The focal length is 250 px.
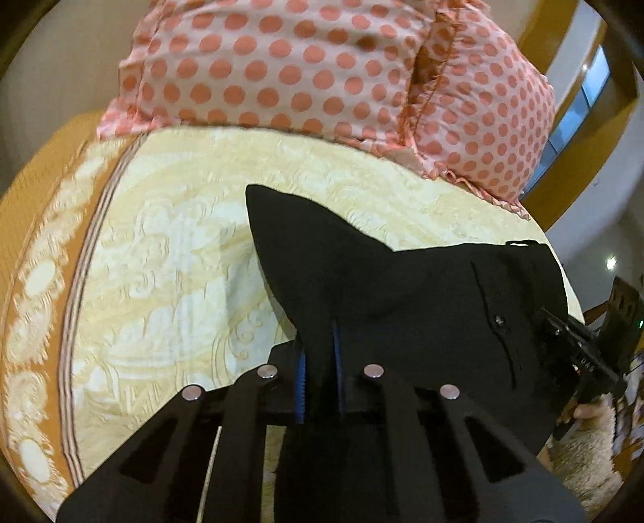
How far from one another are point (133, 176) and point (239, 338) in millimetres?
198

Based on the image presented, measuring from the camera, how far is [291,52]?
0.736 feet

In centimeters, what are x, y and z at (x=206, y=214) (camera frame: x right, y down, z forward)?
(-9.5, -4.0, 18.6)

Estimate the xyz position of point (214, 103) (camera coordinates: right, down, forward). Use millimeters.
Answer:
(-137, -205, 247)

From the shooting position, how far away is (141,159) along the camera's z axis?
0.654ft

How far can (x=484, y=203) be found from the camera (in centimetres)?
41.5

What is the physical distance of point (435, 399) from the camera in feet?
0.212

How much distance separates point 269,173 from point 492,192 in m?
0.493

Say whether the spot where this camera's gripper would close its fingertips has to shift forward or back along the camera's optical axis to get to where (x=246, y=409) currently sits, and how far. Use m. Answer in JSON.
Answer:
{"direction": "back", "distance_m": 0.070}

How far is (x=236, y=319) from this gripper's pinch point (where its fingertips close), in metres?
0.056

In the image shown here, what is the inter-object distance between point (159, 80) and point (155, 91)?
0.70 inches

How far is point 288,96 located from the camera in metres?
0.265

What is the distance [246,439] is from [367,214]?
232 mm

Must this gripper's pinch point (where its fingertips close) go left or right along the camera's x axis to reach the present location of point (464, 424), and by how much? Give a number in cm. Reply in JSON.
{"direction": "right", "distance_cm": 4.1}

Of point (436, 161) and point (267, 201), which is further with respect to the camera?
point (436, 161)

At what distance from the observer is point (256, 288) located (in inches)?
6.42

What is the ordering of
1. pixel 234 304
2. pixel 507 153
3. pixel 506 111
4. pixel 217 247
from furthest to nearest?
pixel 507 153, pixel 506 111, pixel 217 247, pixel 234 304

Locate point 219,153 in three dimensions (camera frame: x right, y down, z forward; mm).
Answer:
(-113, -121, 239)

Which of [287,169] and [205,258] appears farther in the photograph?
[287,169]

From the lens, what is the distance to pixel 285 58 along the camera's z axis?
22.7cm

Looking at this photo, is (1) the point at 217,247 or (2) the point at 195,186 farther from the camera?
(2) the point at 195,186

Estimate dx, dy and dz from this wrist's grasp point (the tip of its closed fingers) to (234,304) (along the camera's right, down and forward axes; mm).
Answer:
(-56, -8, 21)

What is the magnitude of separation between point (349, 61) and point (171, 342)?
1.200 ft

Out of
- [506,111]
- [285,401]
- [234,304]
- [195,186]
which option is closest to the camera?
[285,401]

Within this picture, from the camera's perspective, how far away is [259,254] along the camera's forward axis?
0.146m

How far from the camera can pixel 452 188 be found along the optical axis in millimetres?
384

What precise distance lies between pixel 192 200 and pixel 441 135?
41.5 cm
